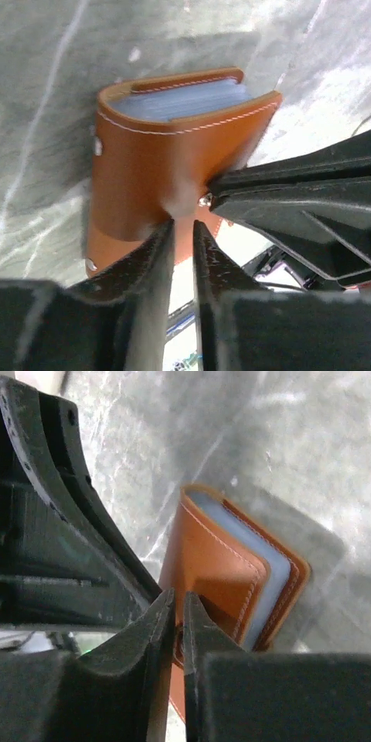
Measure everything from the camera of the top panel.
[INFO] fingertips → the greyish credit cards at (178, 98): 58mm
